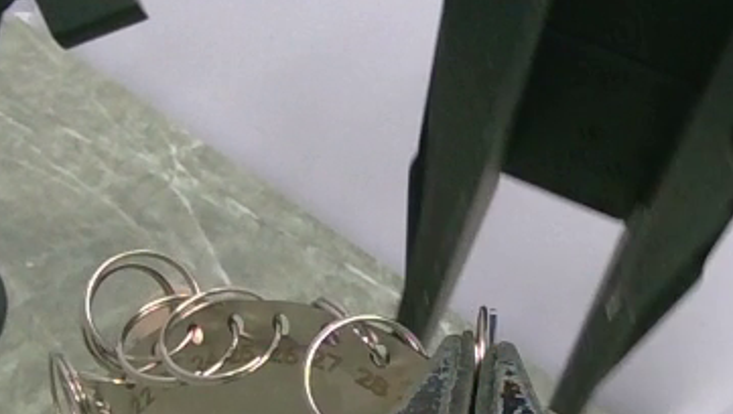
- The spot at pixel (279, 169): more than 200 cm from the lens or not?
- No
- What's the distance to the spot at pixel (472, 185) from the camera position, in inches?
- 6.9 in
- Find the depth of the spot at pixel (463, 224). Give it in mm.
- 177 mm
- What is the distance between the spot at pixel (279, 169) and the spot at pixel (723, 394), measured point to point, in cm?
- 45.6 cm
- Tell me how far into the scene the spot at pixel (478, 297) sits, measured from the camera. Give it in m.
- 0.798 m
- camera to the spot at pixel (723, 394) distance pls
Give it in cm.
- 73.4 cm
